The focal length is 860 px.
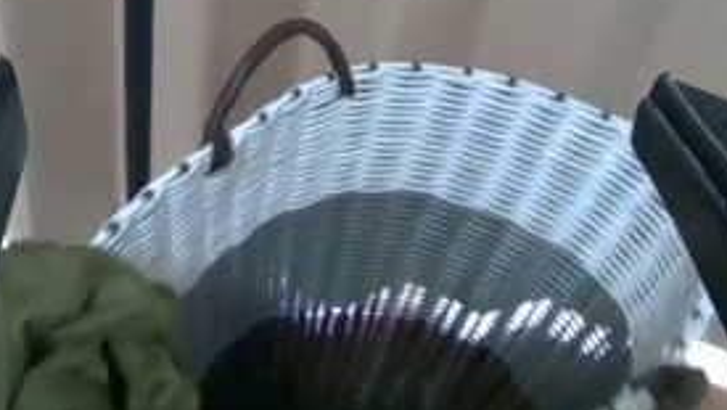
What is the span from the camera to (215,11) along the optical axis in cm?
81.2

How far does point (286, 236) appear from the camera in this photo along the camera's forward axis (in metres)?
0.764

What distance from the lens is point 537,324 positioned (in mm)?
793

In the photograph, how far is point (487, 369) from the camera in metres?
0.816

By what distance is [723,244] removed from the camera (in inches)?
6.52

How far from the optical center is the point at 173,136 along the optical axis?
0.924m

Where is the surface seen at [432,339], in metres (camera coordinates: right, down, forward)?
(0.062, 0.127, 0.837)

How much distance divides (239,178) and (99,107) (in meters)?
0.301

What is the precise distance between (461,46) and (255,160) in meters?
0.323

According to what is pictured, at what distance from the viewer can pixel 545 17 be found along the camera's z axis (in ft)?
2.882

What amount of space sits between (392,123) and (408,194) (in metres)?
0.084

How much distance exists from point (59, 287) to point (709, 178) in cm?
40.8

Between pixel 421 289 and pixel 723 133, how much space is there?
66.7 cm

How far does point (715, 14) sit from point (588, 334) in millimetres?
379

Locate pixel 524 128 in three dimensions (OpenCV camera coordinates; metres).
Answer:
(0.137, -0.068, 0.758)

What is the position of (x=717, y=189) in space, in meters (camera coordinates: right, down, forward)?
(0.066, -0.003, 0.170)

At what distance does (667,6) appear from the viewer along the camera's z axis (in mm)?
890

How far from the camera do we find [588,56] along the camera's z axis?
36.40 inches
